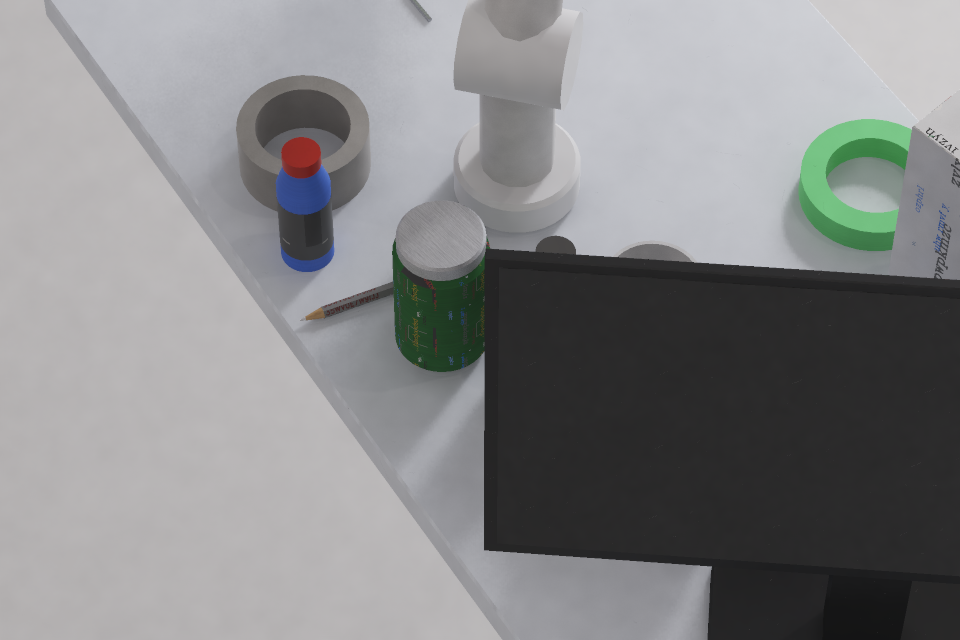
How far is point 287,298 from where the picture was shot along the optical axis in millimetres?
2574

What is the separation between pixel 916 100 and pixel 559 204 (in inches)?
55.43

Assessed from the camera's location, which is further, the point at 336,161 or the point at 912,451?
the point at 336,161

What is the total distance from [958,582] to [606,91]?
0.60 m

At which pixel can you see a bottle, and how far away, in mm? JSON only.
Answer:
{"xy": [304, 207], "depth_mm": 2524}

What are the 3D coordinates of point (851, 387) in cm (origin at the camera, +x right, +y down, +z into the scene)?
(23.7, 4.3, 210.9)

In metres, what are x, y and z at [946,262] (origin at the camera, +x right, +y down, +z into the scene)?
(0.351, -0.043, 2.486)

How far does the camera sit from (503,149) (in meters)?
2.56

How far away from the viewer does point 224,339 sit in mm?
3713

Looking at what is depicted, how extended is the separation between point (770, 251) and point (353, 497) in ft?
3.54

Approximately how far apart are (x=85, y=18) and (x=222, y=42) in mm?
118

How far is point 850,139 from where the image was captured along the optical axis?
2.64 m

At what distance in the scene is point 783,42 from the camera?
2.73 meters

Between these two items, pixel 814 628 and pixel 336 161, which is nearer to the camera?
pixel 814 628

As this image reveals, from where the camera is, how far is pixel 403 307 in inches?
97.72

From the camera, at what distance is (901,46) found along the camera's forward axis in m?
3.97

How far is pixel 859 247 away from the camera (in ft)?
8.53

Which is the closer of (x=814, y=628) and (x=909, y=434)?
(x=909, y=434)
